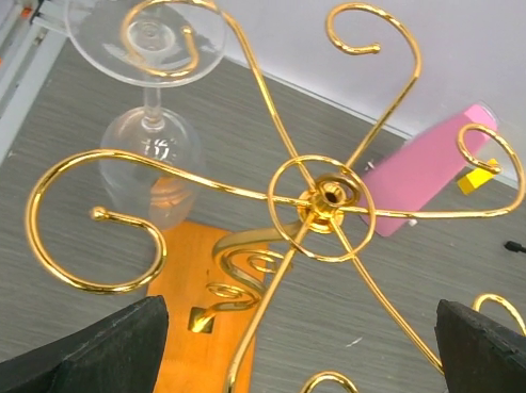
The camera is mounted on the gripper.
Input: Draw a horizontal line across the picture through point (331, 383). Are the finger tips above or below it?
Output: above
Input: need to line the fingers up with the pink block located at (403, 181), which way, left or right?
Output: right
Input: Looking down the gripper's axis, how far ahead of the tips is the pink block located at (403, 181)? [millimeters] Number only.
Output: 341
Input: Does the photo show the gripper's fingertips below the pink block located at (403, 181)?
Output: yes
